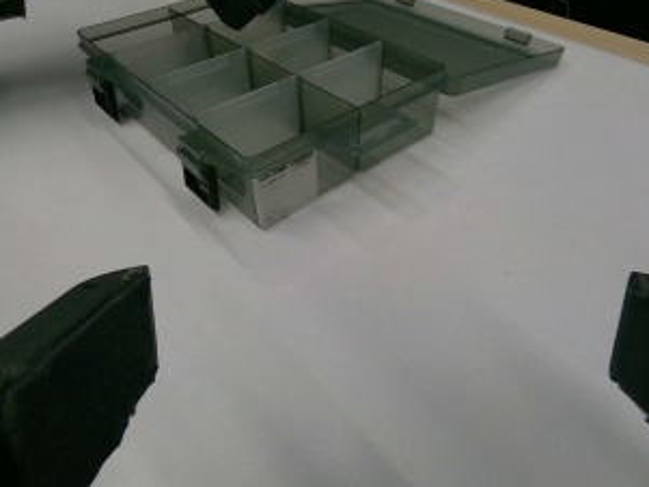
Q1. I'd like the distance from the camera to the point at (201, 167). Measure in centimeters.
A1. 21.5

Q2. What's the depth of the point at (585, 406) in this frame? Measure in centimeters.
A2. 15.8

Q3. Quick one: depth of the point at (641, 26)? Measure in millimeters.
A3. 1179

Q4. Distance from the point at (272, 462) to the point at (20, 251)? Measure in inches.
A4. 6.4

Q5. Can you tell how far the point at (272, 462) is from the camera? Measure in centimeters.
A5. 15.0

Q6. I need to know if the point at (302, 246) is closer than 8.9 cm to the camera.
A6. no

